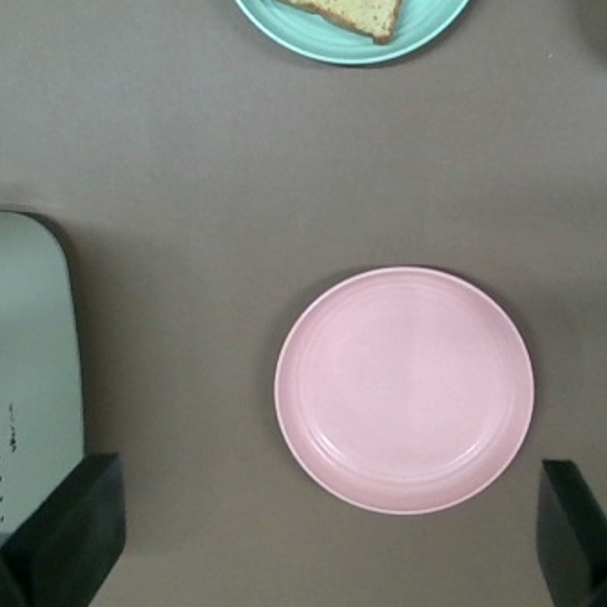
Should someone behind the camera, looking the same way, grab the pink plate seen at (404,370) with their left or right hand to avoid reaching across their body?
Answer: right
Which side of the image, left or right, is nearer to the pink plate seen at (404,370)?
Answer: right
